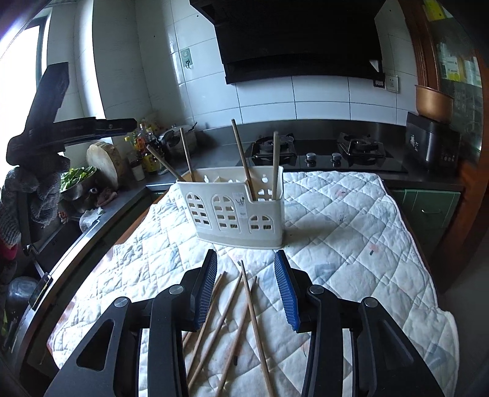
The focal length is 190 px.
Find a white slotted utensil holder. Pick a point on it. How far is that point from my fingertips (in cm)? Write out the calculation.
Where the fingertips would meet: at (245, 259), depth ≈ 12.9 cm
White slotted utensil holder: at (223, 213), depth ≈ 33.8 cm
Ahead = object depth − fingertip depth = 33.8 − 12.9 = 20.9 cm
Right of the fingertips ≈ -3.8 cm
Down from the fingertips ≈ -2.7 cm
Total distance = √(ahead² + right² + down²) = √(20.9² + (-3.8)² + (-2.7)²) = 21.4 cm
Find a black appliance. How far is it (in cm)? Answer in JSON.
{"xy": [257, 47], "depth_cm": 71.5}
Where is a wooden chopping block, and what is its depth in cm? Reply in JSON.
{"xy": [102, 154], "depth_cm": 72.8}
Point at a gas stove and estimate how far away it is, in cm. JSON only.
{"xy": [348, 152], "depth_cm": 71.8}
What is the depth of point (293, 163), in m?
0.740
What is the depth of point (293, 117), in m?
0.990
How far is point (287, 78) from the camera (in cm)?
85.9
